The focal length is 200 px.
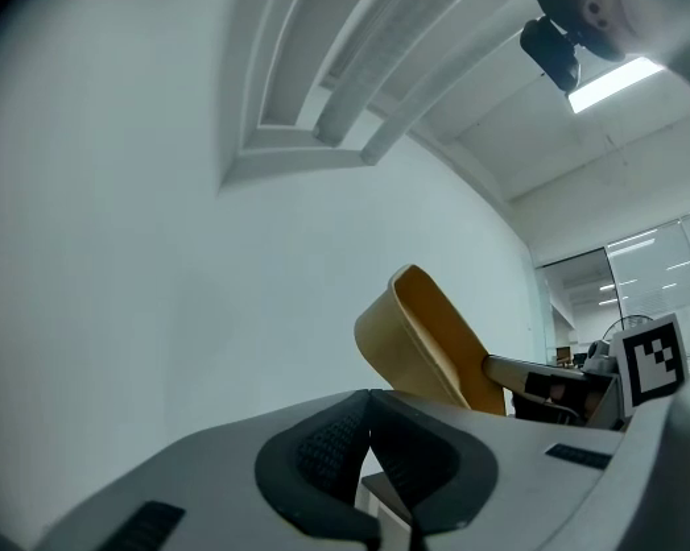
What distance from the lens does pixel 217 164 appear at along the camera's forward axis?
0.53m

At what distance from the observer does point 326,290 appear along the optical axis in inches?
25.58

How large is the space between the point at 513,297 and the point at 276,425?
1.91m

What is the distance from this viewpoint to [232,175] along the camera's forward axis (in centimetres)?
63.9

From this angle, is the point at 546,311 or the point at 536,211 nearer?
the point at 546,311

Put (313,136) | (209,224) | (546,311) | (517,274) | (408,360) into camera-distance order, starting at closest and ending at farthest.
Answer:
1. (408,360)
2. (209,224)
3. (313,136)
4. (517,274)
5. (546,311)

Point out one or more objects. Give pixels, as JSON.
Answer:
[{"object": "container", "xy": [426, 343]}]

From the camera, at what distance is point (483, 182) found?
213.2cm

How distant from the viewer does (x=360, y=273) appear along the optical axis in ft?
2.38

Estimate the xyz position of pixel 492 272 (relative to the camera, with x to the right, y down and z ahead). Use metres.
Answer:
(1.073, -0.044, 1.228)

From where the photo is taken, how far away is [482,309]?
102.4 centimetres

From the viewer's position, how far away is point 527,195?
2377 mm

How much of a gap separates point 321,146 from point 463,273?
1.00 meters

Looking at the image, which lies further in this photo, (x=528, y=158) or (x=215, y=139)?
(x=528, y=158)

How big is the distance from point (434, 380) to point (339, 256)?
24.50 inches

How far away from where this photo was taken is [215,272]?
1.742ft

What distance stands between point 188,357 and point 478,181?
9.815ft

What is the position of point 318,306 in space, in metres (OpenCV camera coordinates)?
(-0.084, 0.097, 0.621)
